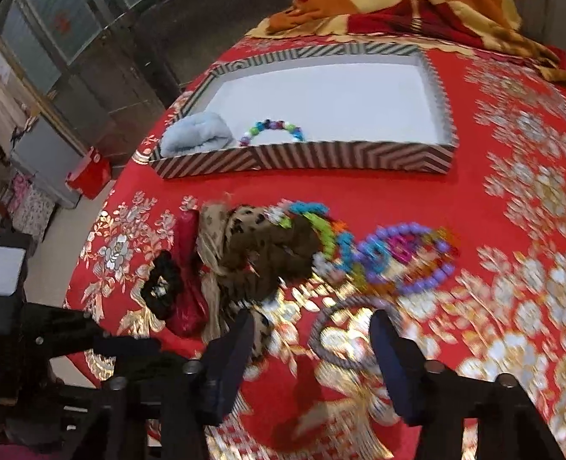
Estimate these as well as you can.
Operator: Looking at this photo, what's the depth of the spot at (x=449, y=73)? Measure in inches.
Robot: The spot at (x=449, y=73) sits about 11.0 in away.
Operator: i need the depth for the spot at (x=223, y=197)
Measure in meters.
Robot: Approximately 0.261 m.
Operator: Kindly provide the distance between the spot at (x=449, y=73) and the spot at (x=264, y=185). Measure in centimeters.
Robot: approx 32.3 cm
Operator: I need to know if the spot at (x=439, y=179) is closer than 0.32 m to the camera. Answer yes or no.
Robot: yes
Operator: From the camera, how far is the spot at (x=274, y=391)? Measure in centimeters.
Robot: The spot at (x=274, y=391) sits about 16.0 cm away.
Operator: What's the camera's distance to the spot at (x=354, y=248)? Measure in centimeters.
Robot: About 19.0 cm.
